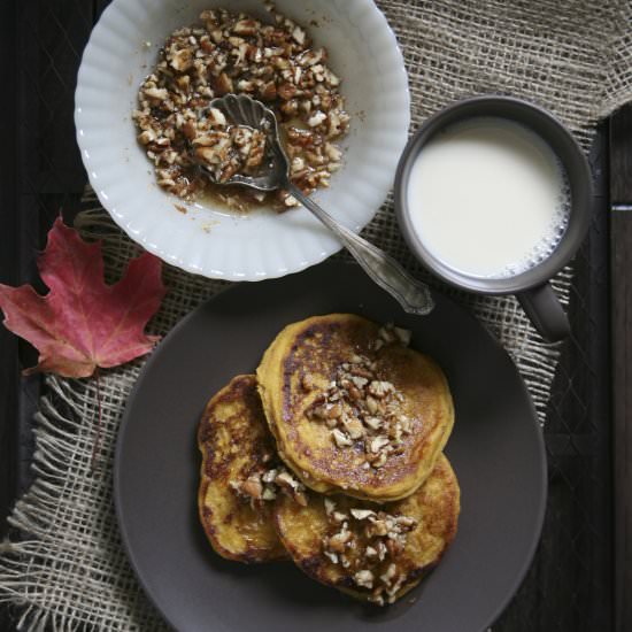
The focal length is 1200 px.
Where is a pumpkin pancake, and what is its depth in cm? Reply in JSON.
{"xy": [354, 406], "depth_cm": 61.4}
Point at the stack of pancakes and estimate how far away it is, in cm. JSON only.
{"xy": [334, 459], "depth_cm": 60.1}
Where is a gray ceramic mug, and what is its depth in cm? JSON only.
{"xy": [565, 247], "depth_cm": 59.2}
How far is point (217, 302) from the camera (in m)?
0.627
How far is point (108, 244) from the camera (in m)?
0.648
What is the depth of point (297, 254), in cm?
61.4
